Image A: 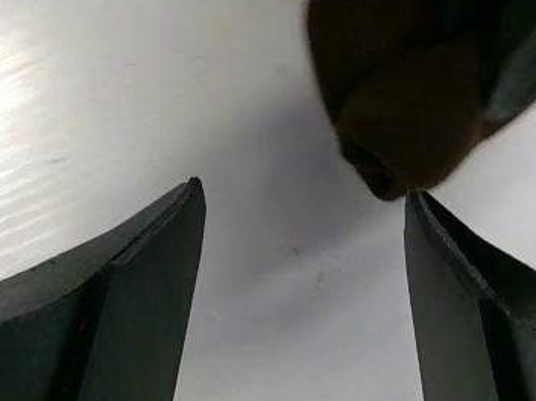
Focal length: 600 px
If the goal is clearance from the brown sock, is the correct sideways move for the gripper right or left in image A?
Left
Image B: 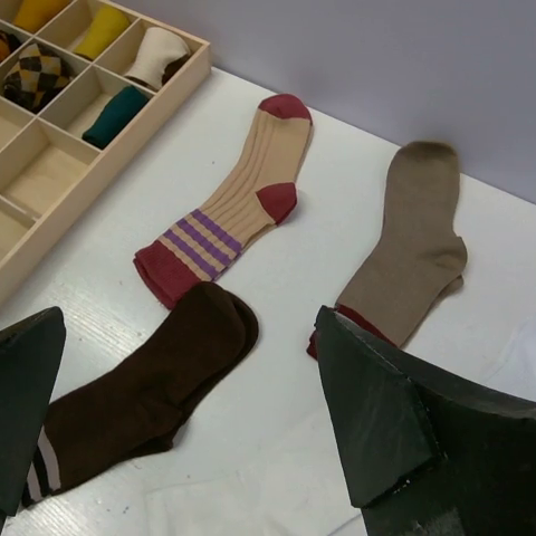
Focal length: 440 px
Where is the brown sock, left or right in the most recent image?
Left
